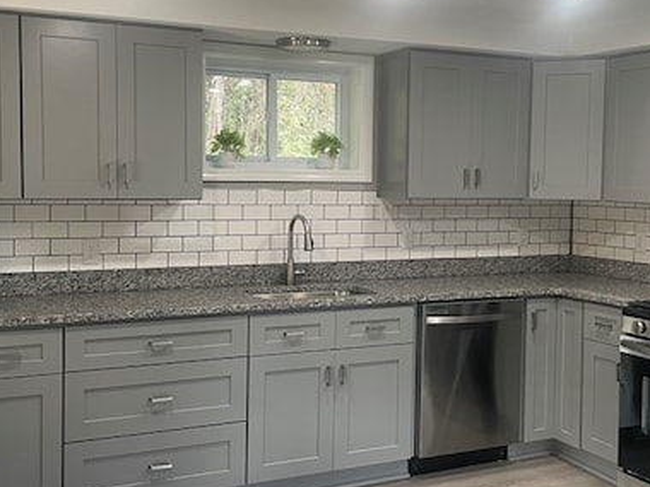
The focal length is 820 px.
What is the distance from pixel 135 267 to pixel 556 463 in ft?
8.12

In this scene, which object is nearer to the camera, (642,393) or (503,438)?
(642,393)

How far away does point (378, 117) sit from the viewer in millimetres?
4569

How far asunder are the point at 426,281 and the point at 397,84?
1115 mm

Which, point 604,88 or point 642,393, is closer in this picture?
point 642,393

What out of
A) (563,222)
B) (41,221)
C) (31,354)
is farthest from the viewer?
(563,222)

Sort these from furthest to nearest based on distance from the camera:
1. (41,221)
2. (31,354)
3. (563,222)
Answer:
(563,222) → (41,221) → (31,354)

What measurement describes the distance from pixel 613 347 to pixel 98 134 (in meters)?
2.68

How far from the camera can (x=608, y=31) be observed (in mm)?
4300

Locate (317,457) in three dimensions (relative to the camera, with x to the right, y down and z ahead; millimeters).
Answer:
(-36, 1013, 3889)

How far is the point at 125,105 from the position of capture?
369cm

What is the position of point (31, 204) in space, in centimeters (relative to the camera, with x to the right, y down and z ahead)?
(-137, -18, 385)

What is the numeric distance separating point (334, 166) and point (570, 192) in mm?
1339

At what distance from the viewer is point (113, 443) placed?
11.4ft

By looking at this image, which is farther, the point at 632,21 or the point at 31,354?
the point at 632,21

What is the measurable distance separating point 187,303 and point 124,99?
957 mm

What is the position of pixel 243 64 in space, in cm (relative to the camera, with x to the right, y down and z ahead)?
(-43, -95, 432)

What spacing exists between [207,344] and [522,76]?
2.35 m

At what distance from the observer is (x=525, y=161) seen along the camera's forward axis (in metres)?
4.64

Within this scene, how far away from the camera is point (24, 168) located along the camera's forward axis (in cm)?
353

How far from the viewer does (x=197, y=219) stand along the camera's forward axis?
421 centimetres

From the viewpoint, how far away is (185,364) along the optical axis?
3.58 m

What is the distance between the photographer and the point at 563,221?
204 inches
